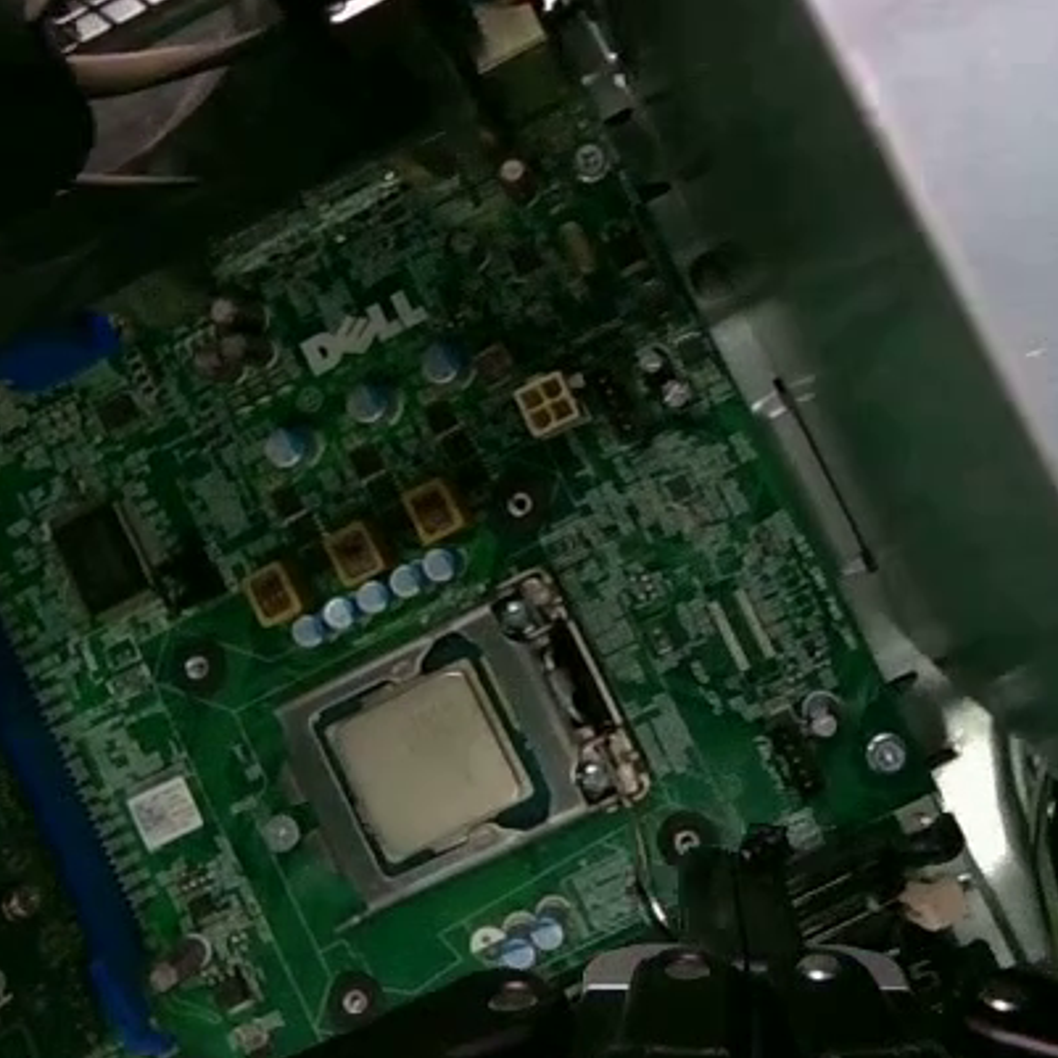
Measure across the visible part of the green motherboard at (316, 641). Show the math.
True size: about 15.8 cm
Opposite edges: (65, 759), (760, 433)
Apparent size = sqrt((760 - 65)^2 + (759 - 433)^2) = 768 px
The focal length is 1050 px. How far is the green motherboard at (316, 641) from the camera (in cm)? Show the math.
Distance from the camera = focal length * true size / apparent size = 1050 * 15.8 / 768 = 21.6 cm
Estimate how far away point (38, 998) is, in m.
0.185
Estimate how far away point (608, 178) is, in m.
0.212
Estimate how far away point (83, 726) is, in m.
0.215
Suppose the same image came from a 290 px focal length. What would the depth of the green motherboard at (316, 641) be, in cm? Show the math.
Distance from the camera = focal length * true size / apparent size = 290 * 15.8 / 768 = 6.0 cm
